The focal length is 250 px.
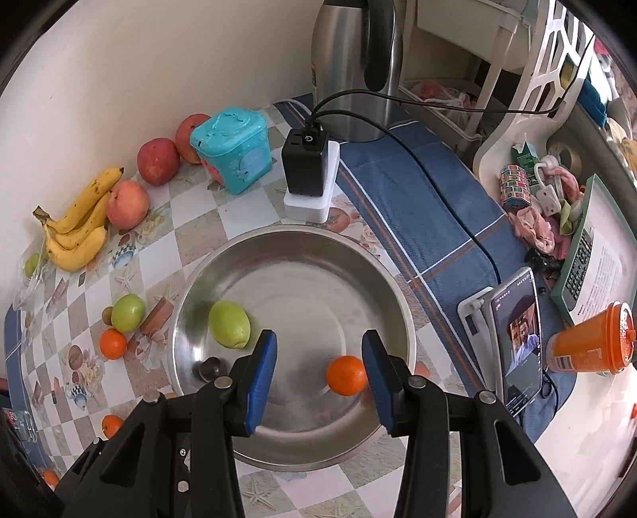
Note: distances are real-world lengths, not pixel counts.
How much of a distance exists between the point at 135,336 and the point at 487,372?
413 millimetres

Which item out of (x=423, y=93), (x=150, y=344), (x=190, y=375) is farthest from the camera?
(x=423, y=93)

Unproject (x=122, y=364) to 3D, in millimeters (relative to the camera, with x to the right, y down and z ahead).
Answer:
(-248, 116, 221)

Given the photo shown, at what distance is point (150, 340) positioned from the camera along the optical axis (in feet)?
0.76

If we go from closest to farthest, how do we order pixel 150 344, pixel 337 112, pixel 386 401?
pixel 386 401 < pixel 337 112 < pixel 150 344

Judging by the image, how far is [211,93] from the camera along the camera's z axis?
299 millimetres

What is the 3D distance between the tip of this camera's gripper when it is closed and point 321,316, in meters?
0.11

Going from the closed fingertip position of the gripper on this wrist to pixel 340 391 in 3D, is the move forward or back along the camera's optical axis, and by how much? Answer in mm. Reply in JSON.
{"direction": "forward", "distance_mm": 61}

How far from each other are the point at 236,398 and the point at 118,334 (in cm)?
25.7

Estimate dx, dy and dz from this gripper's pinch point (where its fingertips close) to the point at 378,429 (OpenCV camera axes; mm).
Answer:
(50, 93, 40)

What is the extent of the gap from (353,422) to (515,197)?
365 millimetres

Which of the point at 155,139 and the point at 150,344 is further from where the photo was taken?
the point at 155,139

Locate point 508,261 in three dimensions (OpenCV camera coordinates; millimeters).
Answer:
(253, -16, 251)

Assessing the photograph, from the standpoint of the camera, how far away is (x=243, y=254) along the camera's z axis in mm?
243

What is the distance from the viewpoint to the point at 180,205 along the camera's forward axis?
0.29 m

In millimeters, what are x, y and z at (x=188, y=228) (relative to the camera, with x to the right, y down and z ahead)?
(-166, -58, 279)

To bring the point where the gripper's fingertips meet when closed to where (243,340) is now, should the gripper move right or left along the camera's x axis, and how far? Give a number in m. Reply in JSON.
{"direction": "left", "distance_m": 0.068}

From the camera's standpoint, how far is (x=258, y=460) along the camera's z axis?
164 mm

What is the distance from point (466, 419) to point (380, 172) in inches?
12.03

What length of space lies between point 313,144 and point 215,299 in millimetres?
181

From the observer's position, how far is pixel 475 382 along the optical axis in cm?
20.4

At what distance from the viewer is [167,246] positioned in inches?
10.71

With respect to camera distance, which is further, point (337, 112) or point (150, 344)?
point (150, 344)

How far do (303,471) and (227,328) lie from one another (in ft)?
0.48

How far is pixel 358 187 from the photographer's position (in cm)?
29.2

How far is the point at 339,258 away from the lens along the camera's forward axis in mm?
239

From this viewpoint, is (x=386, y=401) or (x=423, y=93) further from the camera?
(x=423, y=93)
